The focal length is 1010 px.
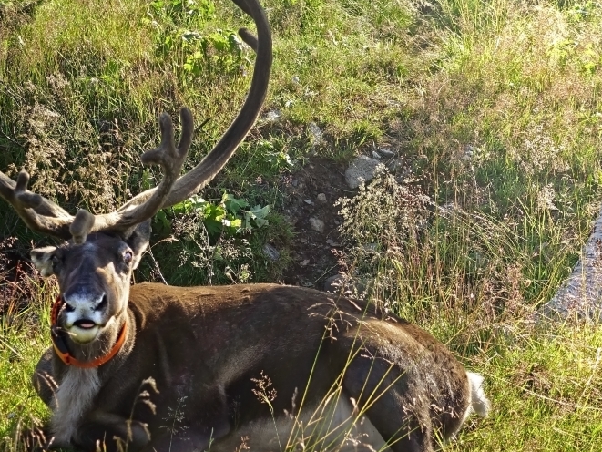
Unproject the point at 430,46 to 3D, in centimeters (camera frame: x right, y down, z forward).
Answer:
(125, -174, 988)

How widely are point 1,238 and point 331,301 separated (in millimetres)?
2825

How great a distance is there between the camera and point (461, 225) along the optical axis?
7280 mm

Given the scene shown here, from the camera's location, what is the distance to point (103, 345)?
479cm

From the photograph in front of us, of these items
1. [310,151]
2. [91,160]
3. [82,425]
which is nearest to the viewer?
[82,425]

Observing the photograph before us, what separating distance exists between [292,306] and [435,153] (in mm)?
3251

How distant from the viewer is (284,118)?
826 centimetres

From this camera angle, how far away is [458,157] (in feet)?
27.2

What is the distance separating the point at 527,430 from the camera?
5036mm

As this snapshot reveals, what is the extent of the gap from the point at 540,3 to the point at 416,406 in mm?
6923

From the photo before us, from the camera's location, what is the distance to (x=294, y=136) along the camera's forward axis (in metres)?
8.15

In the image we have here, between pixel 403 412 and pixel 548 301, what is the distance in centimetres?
220

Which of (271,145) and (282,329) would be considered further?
(271,145)

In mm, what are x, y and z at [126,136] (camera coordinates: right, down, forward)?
(-1296, -664, 7529)

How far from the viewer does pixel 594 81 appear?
9417 millimetres

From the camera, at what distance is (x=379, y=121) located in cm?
864

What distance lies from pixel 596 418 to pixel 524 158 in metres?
3.56

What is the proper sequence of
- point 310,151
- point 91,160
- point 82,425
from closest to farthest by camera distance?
point 82,425
point 91,160
point 310,151

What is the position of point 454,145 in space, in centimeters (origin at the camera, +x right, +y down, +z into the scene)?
(126, -66, 838)

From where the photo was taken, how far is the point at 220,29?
8.62m

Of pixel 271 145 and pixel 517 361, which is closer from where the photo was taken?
pixel 517 361

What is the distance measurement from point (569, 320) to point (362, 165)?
2.53 m

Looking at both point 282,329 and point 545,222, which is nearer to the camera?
point 282,329
